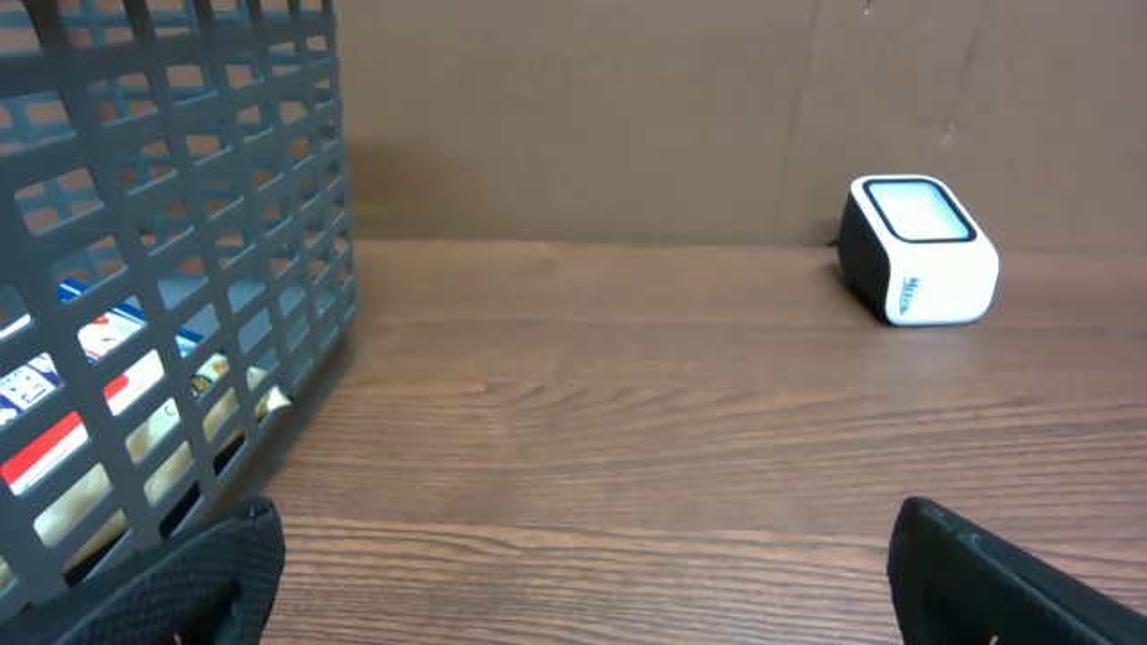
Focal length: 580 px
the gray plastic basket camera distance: 221 millimetres.
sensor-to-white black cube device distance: 450 millimetres.
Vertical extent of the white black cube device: 89 millimetres.
